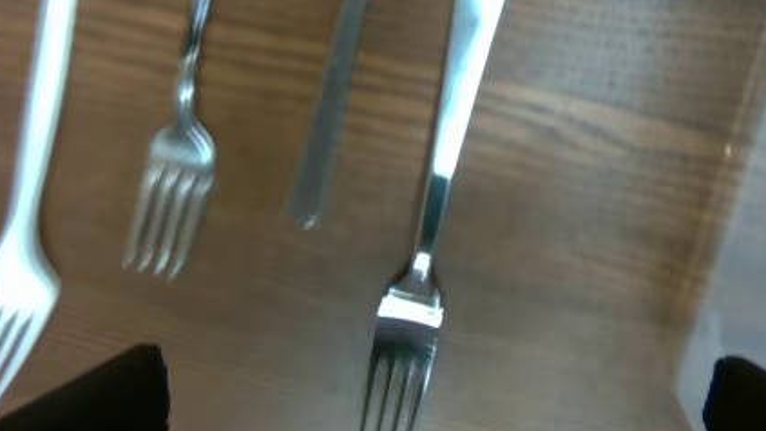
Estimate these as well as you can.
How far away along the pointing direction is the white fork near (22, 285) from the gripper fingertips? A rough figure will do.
Roughly 5 inches.
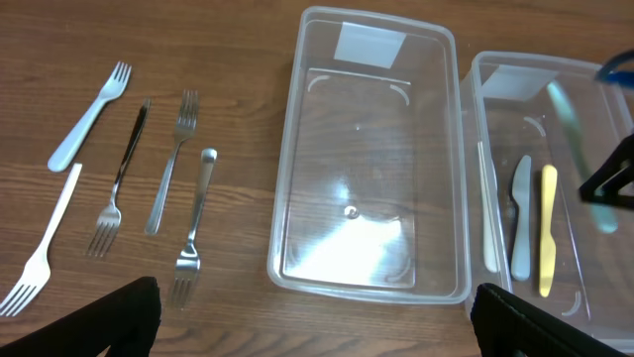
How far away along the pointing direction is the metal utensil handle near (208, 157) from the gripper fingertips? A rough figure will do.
Roughly 12 inches.
